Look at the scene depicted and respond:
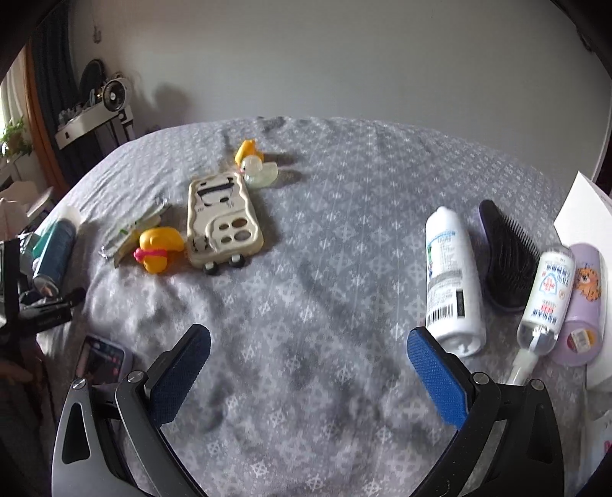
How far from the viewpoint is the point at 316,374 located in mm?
157

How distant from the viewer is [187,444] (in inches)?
4.62

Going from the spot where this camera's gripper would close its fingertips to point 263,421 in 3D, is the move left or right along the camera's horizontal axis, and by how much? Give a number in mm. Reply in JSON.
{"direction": "left", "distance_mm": 29}

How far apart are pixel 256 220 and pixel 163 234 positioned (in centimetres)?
10.2

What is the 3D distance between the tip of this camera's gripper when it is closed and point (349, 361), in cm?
5.5

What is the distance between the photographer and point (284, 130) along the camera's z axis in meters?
0.421

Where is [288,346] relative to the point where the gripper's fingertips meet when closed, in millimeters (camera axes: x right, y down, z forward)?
(-13, 24, 43)

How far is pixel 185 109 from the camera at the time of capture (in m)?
0.951

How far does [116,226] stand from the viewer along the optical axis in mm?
271

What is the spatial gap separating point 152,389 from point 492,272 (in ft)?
0.881

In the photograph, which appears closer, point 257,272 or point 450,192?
point 257,272

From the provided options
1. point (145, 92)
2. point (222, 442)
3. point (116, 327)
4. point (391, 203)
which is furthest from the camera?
point (145, 92)

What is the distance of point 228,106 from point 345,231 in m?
1.085

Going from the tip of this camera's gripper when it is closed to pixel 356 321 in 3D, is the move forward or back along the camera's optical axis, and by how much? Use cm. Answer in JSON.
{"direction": "forward", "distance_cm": 5.2}

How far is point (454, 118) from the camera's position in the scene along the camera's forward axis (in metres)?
0.720

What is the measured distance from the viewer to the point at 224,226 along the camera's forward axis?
0.247m

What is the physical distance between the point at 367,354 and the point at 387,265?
0.297 ft

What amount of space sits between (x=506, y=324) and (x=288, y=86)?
108.8 centimetres

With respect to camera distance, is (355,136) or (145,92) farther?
(145,92)

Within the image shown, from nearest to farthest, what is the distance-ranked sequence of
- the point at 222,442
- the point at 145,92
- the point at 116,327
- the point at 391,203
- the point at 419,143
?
the point at 222,442, the point at 116,327, the point at 391,203, the point at 419,143, the point at 145,92

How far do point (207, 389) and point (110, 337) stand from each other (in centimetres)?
13.0

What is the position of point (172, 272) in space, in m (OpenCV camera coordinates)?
(-0.138, 0.007, 0.221)

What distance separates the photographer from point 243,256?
0.758 ft

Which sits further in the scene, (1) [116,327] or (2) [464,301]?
(1) [116,327]

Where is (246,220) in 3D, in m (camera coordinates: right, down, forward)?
(-0.064, -0.049, 0.251)

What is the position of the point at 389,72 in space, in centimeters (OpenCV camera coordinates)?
(33.7, -77.0, 66.8)

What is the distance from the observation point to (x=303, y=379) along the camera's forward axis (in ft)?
0.508
